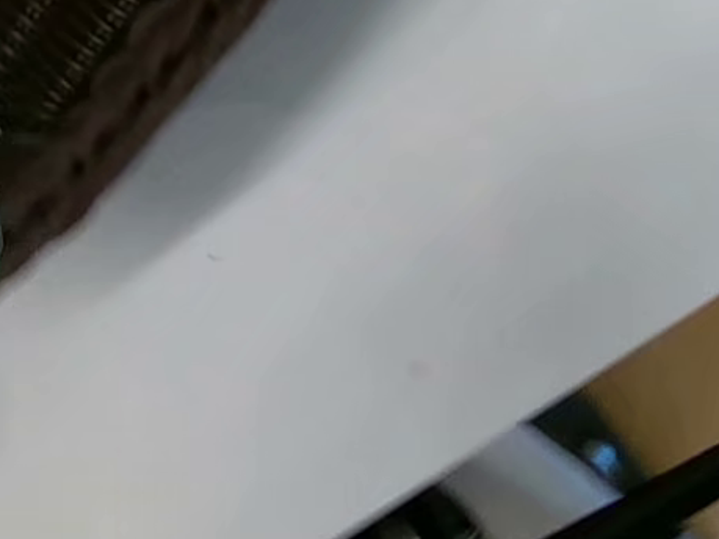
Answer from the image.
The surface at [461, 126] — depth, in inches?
13.9 in
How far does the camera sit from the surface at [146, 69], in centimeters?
25.3 cm
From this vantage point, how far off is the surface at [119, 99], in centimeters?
25.3 cm
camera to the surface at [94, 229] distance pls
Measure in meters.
0.364 m
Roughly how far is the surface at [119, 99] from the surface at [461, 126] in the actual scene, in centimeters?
13.9 cm
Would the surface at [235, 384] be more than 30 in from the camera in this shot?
no
